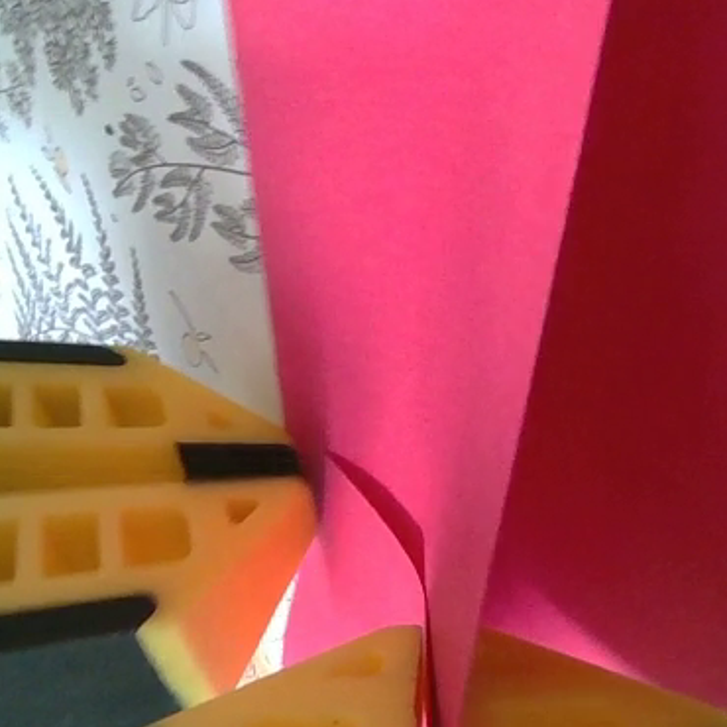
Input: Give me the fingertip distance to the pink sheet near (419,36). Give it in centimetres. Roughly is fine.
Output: 7 cm
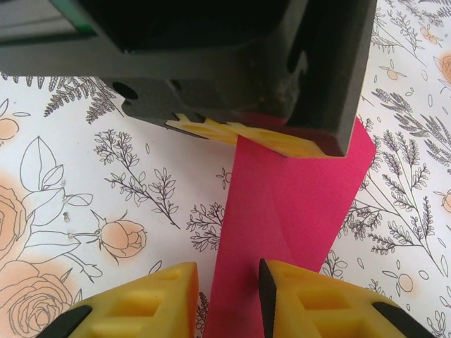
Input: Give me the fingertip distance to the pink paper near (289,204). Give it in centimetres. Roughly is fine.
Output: 5 cm
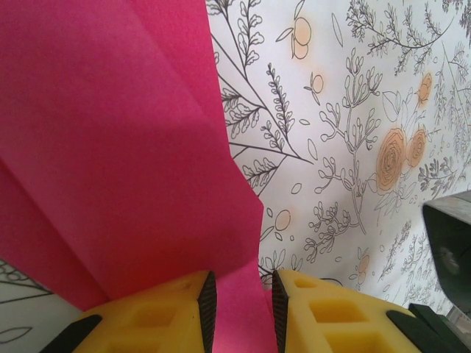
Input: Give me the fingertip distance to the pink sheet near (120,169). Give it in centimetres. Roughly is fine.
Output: 5 cm
